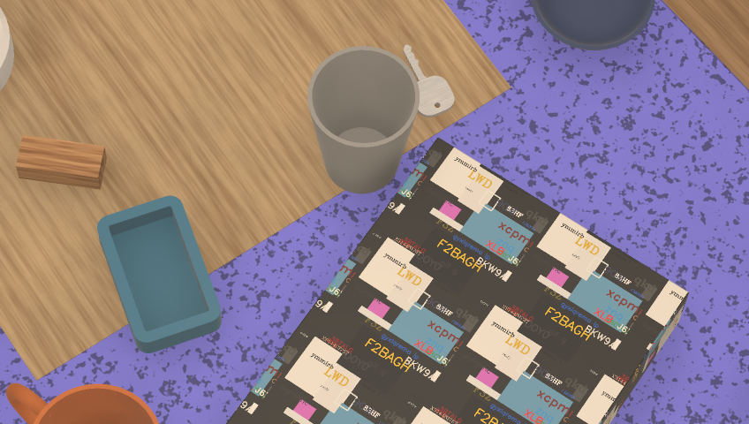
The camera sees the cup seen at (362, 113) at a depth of 1.76 meters.
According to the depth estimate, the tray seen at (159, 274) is 1.73 meters from the camera.
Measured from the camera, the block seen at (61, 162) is 1.75 meters away.
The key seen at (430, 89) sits 1.79 meters from the camera.
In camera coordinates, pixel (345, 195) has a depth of 1.76 meters.
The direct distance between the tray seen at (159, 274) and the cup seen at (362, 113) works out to 0.18 meters.
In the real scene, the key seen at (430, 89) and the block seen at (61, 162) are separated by 0.26 meters, point to point.
